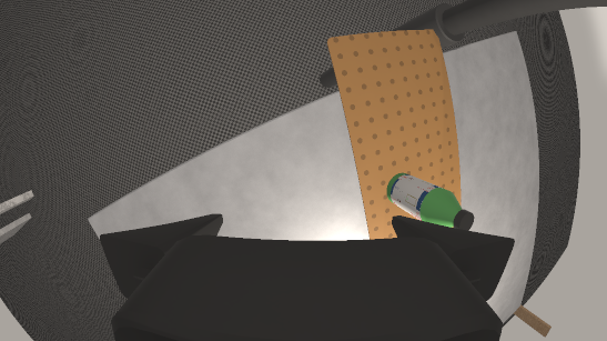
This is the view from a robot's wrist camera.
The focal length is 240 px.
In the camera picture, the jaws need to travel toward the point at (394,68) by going up.
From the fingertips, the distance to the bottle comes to twenty-six centimetres.
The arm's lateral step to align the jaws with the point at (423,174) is twenty-three centimetres right.
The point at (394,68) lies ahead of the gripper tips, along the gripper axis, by thirty-one centimetres.
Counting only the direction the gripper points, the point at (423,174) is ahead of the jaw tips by thirty-two centimetres.
